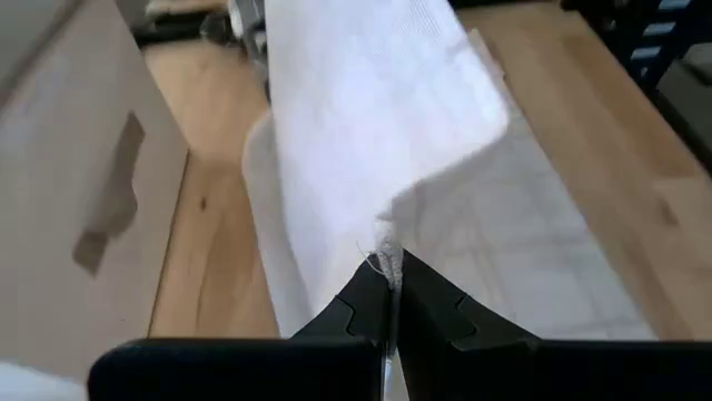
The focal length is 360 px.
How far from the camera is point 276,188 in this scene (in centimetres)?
40.3

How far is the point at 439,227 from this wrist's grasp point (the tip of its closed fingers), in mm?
236

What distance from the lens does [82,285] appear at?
24.2 cm

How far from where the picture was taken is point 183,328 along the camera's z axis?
317mm

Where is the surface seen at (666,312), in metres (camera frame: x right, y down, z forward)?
(0.242, 0.085, 0.280)

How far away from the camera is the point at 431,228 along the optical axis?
1.097 ft

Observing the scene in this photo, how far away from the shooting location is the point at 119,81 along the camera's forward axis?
1.036 ft

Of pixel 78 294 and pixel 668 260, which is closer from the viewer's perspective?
pixel 78 294

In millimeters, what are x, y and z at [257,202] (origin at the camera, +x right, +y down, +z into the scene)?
(-110, -2, 394)

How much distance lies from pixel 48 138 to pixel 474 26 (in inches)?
22.35

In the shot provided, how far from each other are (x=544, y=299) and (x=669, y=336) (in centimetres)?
8.9

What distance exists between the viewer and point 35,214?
8.28 inches

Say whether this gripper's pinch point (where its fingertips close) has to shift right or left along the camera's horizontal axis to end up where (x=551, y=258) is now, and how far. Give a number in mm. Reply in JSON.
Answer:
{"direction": "right", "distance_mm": 159}

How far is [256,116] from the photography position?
48.9cm

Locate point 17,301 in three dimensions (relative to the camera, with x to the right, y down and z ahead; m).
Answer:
(-0.184, 0.053, 0.193)

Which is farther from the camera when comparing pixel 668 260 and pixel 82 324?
pixel 668 260

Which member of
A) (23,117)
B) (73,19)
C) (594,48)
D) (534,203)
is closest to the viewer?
(23,117)

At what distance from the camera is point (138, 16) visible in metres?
0.684

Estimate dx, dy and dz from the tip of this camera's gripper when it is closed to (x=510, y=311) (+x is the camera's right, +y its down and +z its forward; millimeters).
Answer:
(111, 67, 178)

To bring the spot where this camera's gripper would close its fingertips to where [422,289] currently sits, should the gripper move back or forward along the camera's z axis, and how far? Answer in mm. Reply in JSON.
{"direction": "back", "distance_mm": 31}

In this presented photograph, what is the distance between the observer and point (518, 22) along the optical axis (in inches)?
22.16

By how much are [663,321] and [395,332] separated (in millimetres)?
298

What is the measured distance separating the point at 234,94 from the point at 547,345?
1.840 ft

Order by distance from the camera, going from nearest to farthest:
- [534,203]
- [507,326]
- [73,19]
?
[507,326], [73,19], [534,203]

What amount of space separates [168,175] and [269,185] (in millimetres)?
111

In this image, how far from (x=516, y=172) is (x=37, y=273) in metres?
0.395

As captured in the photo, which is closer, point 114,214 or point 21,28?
point 21,28
